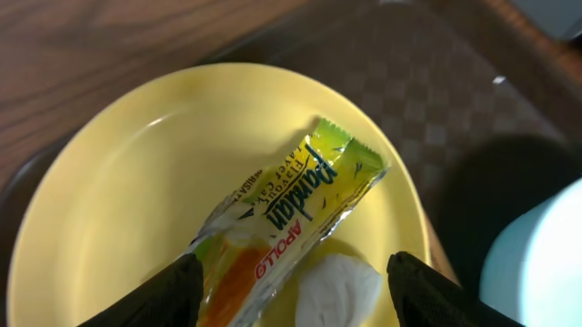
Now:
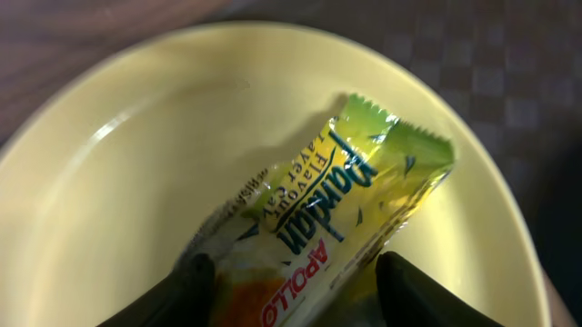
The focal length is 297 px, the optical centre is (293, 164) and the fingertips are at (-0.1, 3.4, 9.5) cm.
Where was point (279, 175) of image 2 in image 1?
[269, 174]
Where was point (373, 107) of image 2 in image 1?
[336, 128]
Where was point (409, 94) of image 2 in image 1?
[358, 121]
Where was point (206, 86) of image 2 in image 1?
[217, 104]
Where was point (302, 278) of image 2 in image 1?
[283, 245]
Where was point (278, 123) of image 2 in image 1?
[271, 134]
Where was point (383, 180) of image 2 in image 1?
[341, 179]
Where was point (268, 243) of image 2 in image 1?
[260, 222]
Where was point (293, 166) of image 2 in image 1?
[279, 168]
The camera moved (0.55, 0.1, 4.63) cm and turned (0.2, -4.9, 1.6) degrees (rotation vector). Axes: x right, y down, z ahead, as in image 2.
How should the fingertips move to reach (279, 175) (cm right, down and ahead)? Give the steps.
Match in image 1: (269, 174)
Lens distortion: small
With the camera's turn undone = (269, 174) rotated by (-0.2, 4.9, -1.6) degrees = (295, 175)
Disparity in x = 295 - 279 = 16 px
Pixels from centre = 295 - 293 = 2 px
Depth = (focal length * move right - pixels from centre * move ahead) / disparity = (297 * 0.55 - 2 * 4.63) / 16 = (163.35 - 9.26) / 16 = 154.09 / 16 = 9.6 cm
Right of the camera = (x - centre x) * depth / focal length = (279 - 293) * 9.6 / 297 = -0.5 cm
Down from the camera = (y - centre y) * depth / focal length = (175 - 164) * 9.6 / 297 = 0.4 cm
Offset = (right, down, depth) - fingertips = (-0.5, 0.4, 9.6) - (-0.1, 3.4, 9.5) = (-0.4, -3.0, 0.1) cm
Between the fingers? no
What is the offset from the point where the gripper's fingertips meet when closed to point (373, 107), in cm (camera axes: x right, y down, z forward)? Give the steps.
Match in image 1: (336, 128)
Lens distortion: small
With the camera's turn undone = (336, 128) rotated by (-0.2, 4.9, -1.6) degrees = (361, 127)
Disparity in y = 127 - 107 = 20 px
Pixels from centre = 127 - 164 = -37 px
Depth = (focal length * move down - pixels from centre * move ahead) / disparity = (297 * 0.1 - (-37) * 4.63) / 20 = (29.7 - (-171.31)) / 20 = 201.01 / 20 = 10.1 cm
Right of the camera = (x - centre x) * depth / focal length = (373 - 293) * 10.1 / 297 = 2.7 cm
Down from the camera = (y - centre y) * depth / focal length = (107 - 164) * 10.1 / 297 = -1.9 cm
Offset = (right, down, depth) - fingertips = (2.7, -1.9, 10.1) - (-0.1, 3.4, 9.5) = (2.8, -5.3, 0.6) cm
Between the fingers? no
